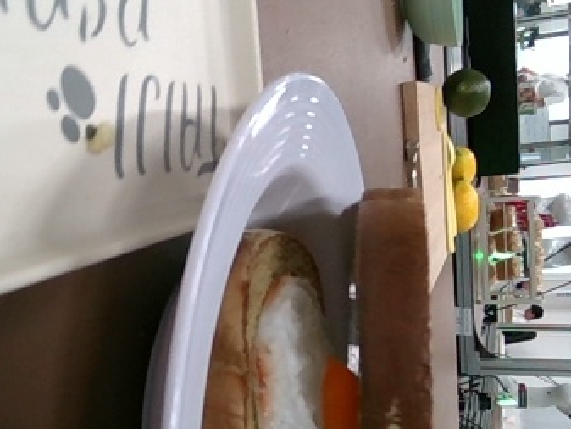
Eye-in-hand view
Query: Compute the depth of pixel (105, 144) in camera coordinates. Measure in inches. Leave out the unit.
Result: 6.8
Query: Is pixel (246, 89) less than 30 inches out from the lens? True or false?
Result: True
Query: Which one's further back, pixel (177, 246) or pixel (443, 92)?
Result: pixel (443, 92)
